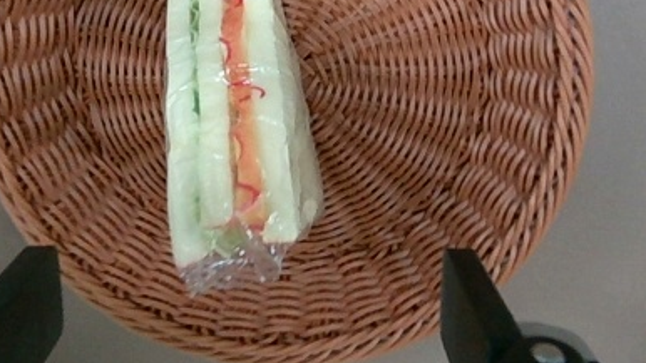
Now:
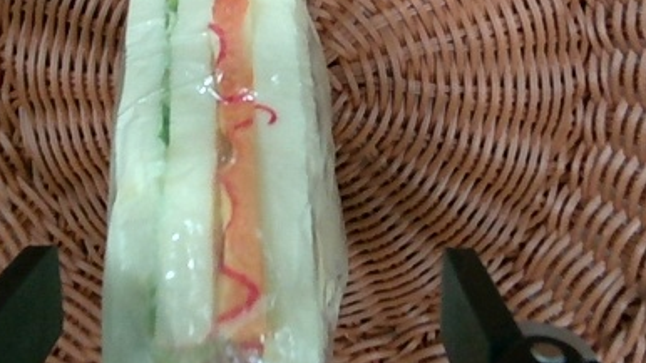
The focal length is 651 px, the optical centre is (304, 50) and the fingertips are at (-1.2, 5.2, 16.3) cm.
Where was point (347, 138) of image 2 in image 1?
[322, 108]
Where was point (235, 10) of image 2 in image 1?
[235, 28]
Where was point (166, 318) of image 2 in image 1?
[206, 210]
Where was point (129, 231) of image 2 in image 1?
[181, 165]
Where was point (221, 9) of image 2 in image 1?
[226, 27]
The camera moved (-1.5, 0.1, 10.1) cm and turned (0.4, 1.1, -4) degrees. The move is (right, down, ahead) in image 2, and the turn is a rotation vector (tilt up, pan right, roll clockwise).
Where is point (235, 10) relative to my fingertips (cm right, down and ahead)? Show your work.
In image 1: (235, 28)
Lens distortion: small
Without the rotation = (235, 28) rotated by (-0.4, -1.1, 4) degrees = (224, 27)
Shift in y = 27 − 10 = 17 px
Pixels from centre = 27 − 50 = -23 px
Depth = (focal length × move down − pixels from centre × move ahead) / shift = (651 × 0.1 − (-23) × 10.1) / 17 = (65.1 − (-232.3)) / 17 = 297.4 / 17 = 17.5 cm
Right of the camera = (x − centre x) × depth / focal length = (235 − 304) × 17.5 / 651 = -1.9 cm
Down from the camera = (y − centre y) × depth / focal length = (10 − 50) × 17.5 / 651 = -1.1 cm
Offset = (right, down, depth) − fingertips = (-1.9, -1.1, 17.5) − (-1.2, 5.2, 16.3) = (-0.7, -6.3, 1.2) cm
Between the fingers? no
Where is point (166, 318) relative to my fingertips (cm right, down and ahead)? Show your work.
In image 1: (206, 210)
Lens distortion: small
Without the rotation = (206, 210) rotated by (-0.4, -1.1, 4) degrees = (182, 208)
Shift in y = 208 − 318 = -110 px
Pixels from centre = 208 − 50 = 158 px
Depth = (focal length × move down − pixels from centre × move ahead) / shift = (651 × 0.1 − 158 × 10.1) / (-110) = (65.1 − 1595.8) / (-110) = -1530.7 / (-110) = 13.9 cm
Right of the camera = (x − centre x) × depth / focal length = (166 − 304) × 13.9 / 651 = -2.9 cm
Down from the camera = (y − centre y) × depth / focal length = (318 − 50) × 13.9 / 651 = 5.7 cm
Offset = (right, down, depth) − fingertips = (-2.9, 5.7, 13.9) − (-1.2, 5.2, 16.3) = (-1.7, 0.5, -2.4) cm
Between the fingers? yes
